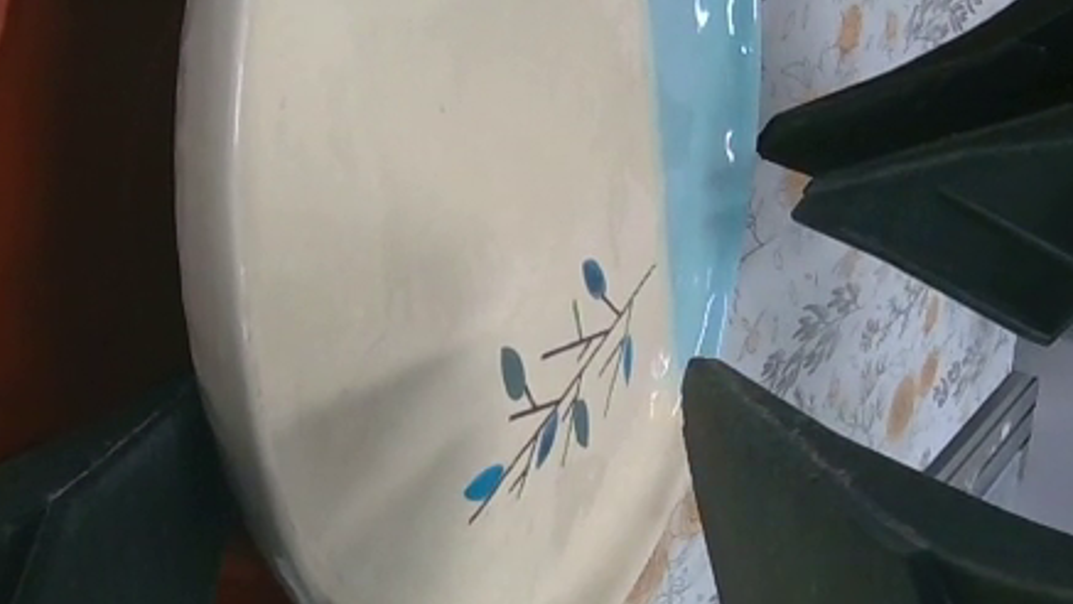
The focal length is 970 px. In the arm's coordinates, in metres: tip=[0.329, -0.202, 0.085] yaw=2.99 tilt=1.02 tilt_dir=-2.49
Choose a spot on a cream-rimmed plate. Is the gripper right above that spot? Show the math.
Cream-rimmed plate: pixel (472, 55)
Going straight down, the gripper lands at: (433, 367)
Offset right in the picture ≈ 0.013 m
Offset up in the picture ≈ 0.048 m
Picture right, in the arm's axes = (cos(yaw), sin(yaw)) = (cos(2.99), sin(2.99)) = (-0.989, 0.151)
Picture up, in the arm's axes = (-sin(yaw), cos(yaw)) = (-0.151, -0.989)
Move = offset right × picture right + offset up × picture up = 0.013 × (-0.989, 0.151) + 0.048 × (-0.151, -0.989) = (-0.020, -0.046) m
New position = tip + move = (0.329, -0.202) + (-0.020, -0.046) = (0.309, -0.248) m
Distance to move = √((-0.020)² + (-0.046)²) = 0.050 m
Lined up (within 0.02 m)? 0.050 ≥ 0.02, so no
